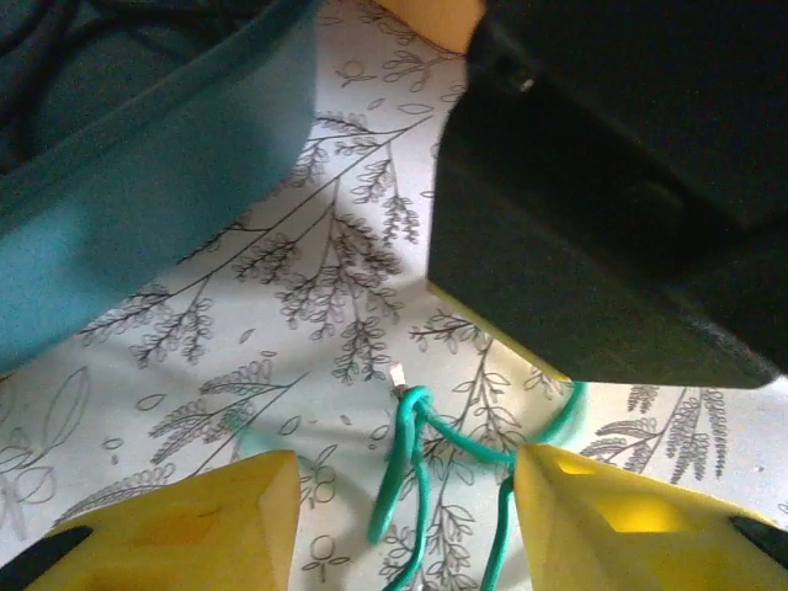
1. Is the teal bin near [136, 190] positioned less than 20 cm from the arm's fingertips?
Yes
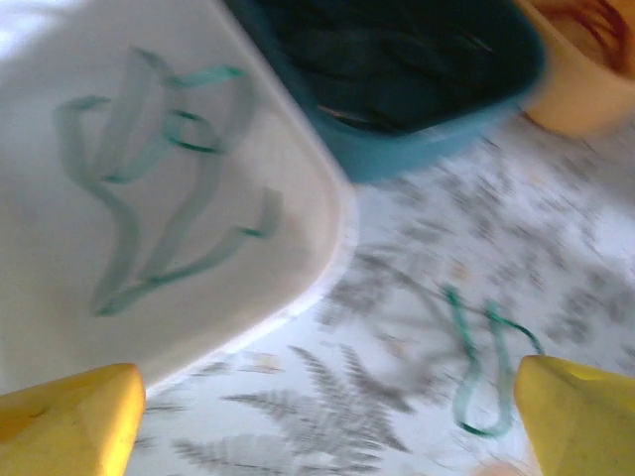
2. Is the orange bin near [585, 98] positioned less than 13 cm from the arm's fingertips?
No
